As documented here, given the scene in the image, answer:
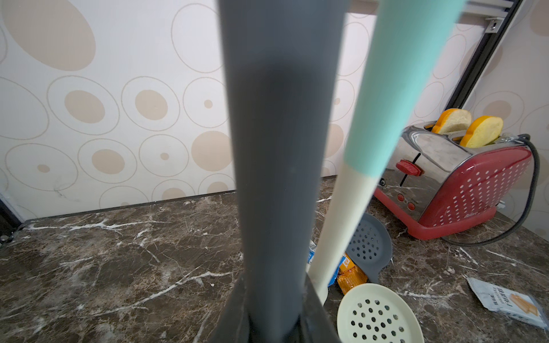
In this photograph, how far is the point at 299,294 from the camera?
0.06m

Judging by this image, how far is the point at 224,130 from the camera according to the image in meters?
0.47

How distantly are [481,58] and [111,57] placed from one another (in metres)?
0.92

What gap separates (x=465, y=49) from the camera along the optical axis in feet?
1.80

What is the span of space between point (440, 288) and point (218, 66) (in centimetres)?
57.6

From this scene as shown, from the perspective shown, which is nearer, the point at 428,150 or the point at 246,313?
the point at 246,313

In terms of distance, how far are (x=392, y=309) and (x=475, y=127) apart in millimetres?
364

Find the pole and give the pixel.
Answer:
[278,148]

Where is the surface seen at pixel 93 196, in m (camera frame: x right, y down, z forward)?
(-0.417, 0.056, 0.447)

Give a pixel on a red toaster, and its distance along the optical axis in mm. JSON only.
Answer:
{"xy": [463, 190], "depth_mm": 358}

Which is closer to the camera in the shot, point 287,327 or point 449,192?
point 287,327

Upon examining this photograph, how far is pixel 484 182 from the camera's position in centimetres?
36.4

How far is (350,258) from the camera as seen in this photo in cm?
35.9

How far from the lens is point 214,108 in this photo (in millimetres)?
438

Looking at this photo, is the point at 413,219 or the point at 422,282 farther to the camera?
the point at 413,219

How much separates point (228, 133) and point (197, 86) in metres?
0.12

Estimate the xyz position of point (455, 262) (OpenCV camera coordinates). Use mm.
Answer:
(367, 172, 384)

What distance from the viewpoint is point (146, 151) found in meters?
0.44

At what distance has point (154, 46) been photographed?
350 mm
